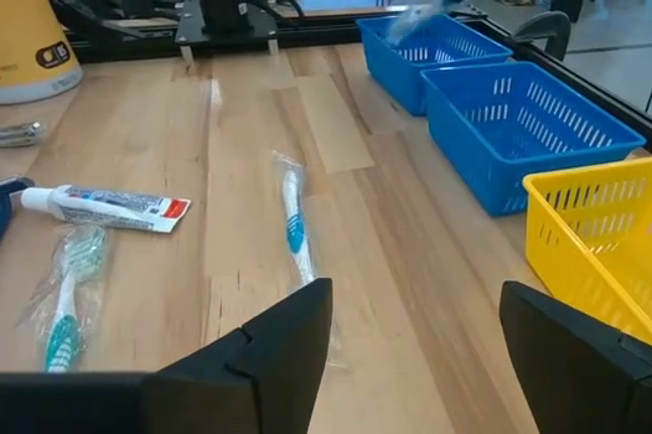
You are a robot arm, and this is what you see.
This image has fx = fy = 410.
How far from the tips of my gripper is the small white toothpaste tube near column 81, row 205? Give it in centimetres.
26.7 cm
What lateral offset do the fingertips have to make up to be aligned with the white lid near column 34, row 194? Give it in centimetres.
left by 25.1 cm
Find the left/right offset of the toothbrush near column 83, row 243 relative to the tips of the gripper. Give it in centimetres.
left by 19.4 cm
